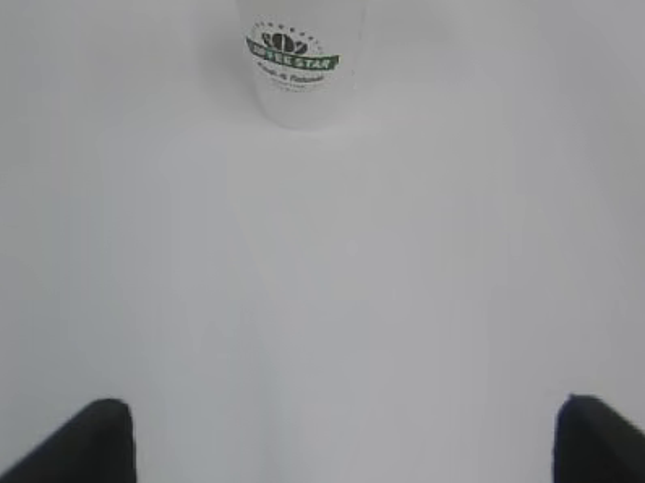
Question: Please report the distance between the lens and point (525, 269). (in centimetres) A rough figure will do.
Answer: It's 42 centimetres away.

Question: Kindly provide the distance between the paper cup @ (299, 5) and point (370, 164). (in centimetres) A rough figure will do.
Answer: That's roughly 11 centimetres.

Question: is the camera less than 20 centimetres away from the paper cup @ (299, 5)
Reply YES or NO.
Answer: NO

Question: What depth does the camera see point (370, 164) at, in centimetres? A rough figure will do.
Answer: I'd estimate 47 centimetres.

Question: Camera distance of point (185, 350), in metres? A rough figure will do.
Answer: That's 0.39 metres.

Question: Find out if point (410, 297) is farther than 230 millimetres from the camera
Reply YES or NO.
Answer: YES

